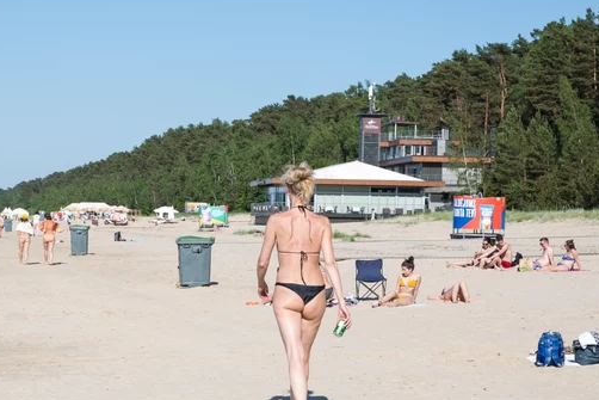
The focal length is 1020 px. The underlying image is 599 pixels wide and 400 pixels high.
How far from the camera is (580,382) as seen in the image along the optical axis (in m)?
9.13

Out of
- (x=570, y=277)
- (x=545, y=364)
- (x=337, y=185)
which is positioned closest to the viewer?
(x=545, y=364)

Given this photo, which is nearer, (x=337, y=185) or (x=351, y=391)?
(x=351, y=391)

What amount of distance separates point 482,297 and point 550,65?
5894 cm

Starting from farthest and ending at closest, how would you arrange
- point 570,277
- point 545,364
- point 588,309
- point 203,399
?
point 570,277
point 588,309
point 545,364
point 203,399

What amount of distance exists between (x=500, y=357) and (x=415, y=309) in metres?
4.64

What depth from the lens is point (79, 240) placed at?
3340 centimetres

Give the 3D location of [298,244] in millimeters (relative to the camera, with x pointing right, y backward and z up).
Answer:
(-6, -6680, -291)

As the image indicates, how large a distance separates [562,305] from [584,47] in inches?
2216

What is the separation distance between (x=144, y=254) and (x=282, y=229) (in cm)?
2708

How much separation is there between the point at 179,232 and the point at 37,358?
51169 mm

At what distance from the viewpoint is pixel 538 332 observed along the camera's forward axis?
1237cm

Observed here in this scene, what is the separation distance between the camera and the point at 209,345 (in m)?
11.6

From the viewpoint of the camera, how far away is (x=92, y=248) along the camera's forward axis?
3868cm

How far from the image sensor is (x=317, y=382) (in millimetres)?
9129

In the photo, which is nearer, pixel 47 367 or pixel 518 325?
pixel 47 367

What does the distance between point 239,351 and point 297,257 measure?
4.63m

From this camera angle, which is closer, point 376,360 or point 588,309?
point 376,360

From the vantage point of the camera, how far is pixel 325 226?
22.2 ft

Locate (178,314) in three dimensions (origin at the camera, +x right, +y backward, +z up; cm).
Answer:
(-180, -1496, -170)

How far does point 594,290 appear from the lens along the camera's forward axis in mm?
17187

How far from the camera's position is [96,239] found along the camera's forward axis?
49.9 metres

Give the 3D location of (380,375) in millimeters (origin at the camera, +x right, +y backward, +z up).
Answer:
(753, -9533, -1644)
